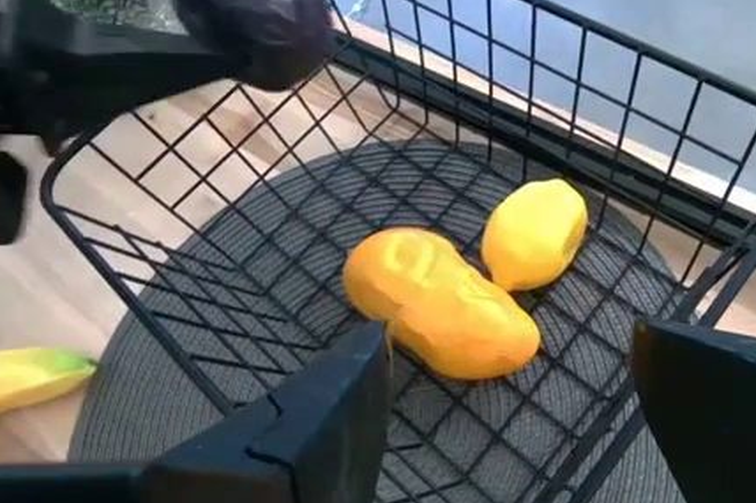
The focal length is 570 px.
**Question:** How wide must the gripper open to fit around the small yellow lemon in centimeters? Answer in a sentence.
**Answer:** The small yellow lemon is roughly 6.8 centimetres across.

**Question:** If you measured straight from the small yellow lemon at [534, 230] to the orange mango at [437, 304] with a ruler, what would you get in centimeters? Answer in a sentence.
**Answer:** Between the small yellow lemon and the orange mango, the distance is 6.7 centimetres.

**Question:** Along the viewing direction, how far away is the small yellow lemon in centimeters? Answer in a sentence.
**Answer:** Looking through the camera, the small yellow lemon is about 31.0 centimetres away.

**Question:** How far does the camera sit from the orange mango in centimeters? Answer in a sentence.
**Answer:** The scene depth at the orange mango is 29.2 centimetres.

